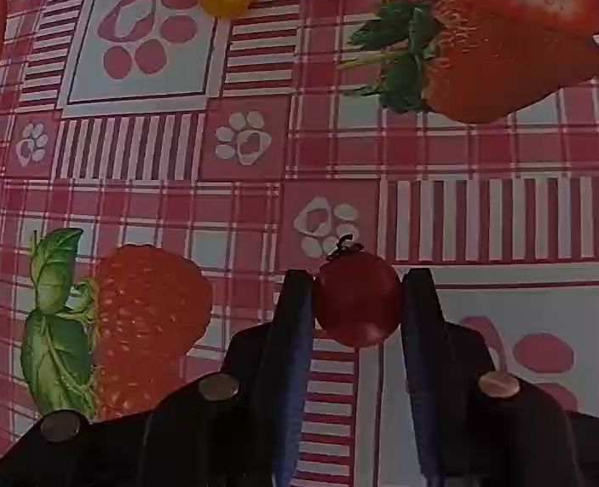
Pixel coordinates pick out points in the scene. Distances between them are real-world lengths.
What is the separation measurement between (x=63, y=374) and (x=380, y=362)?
114 mm

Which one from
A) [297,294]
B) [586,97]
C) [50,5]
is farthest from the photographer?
[50,5]

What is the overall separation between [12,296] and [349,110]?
0.487 feet

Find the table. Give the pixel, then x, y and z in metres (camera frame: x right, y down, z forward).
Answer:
(538,171), at (0.067, -0.019, 0.136)

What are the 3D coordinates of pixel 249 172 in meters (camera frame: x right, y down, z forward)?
(-0.016, -0.022, 0.162)

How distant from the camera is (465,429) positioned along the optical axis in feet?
0.246

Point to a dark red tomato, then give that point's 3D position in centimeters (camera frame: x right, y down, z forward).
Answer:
[359,298], at (1.3, 1.2, 11.6)

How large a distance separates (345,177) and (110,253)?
0.280ft

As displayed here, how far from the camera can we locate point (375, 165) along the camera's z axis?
0.493ft

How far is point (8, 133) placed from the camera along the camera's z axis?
0.650ft

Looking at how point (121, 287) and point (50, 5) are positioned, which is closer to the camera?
point (121, 287)

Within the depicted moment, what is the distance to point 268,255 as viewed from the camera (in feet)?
0.514

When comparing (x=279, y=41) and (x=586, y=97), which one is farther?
(x=279, y=41)

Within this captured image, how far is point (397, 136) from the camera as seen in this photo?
5.88 inches

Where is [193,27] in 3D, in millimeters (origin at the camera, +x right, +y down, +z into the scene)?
(-40, -76, 176)

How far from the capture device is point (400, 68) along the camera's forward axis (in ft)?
0.496

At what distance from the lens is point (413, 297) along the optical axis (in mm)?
107

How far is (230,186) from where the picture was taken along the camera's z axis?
0.163m

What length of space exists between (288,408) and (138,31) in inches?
6.24
